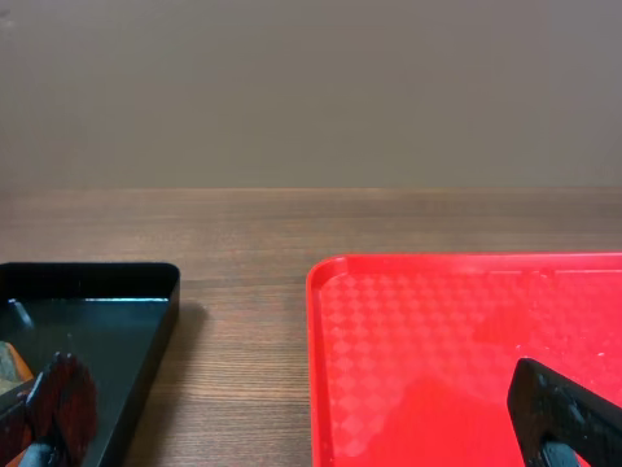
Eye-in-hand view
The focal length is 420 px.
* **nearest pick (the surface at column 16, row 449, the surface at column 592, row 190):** the surface at column 16, row 449
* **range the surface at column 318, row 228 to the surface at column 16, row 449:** 453 millimeters
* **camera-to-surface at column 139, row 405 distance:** 277 millimeters
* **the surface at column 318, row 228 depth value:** 518 millimeters
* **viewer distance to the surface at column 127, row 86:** 552 millimeters
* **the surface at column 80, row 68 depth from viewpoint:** 539 millimeters
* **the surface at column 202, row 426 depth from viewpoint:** 277 millimeters
